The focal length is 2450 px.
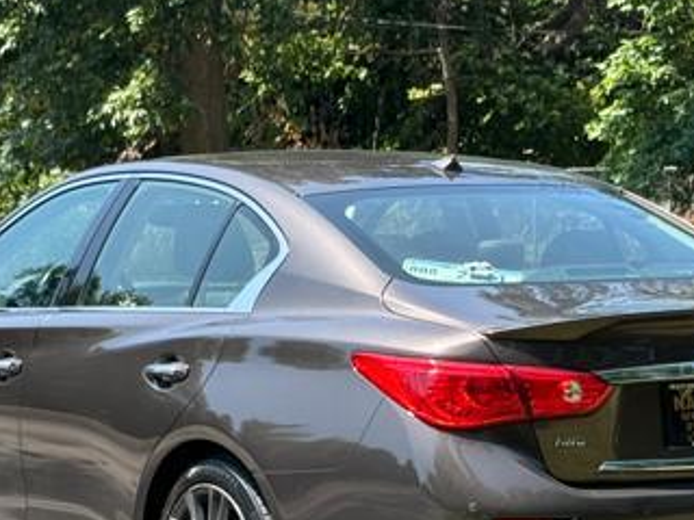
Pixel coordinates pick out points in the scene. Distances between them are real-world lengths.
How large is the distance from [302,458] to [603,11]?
40530 millimetres

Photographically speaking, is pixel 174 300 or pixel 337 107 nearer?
pixel 174 300

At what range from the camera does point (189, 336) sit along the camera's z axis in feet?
23.2

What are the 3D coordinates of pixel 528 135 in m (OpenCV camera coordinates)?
(3.44, -2.37, 46.53)

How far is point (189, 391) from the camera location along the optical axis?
22.8 feet

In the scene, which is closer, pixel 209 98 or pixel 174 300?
pixel 174 300

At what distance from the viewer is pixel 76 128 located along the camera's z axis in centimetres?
3319

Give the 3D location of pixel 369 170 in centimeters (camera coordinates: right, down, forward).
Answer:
(7, -28, 765)

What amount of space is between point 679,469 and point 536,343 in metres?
0.51

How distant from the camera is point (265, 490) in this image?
6617mm

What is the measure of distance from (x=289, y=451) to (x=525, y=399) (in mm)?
697

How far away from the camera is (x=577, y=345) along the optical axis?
6334mm

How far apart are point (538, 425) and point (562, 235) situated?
1140 millimetres

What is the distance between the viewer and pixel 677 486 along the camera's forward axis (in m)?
6.39

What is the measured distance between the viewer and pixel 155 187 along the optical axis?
7.83 m

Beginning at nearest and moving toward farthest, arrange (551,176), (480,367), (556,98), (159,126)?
1. (480,367)
2. (551,176)
3. (159,126)
4. (556,98)

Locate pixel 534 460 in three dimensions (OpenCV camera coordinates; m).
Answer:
(0.48, 0.51, 6.26)

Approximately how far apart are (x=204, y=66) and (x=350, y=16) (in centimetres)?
966

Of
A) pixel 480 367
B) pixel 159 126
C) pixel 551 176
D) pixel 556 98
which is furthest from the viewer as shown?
pixel 556 98

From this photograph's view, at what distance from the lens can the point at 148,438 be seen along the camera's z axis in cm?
708

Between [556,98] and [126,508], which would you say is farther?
[556,98]

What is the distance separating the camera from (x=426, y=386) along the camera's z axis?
6284mm

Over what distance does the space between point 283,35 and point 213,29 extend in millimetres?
1028
